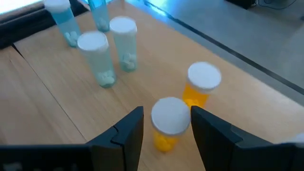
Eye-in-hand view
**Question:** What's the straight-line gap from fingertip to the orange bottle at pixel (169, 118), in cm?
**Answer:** 1.1cm

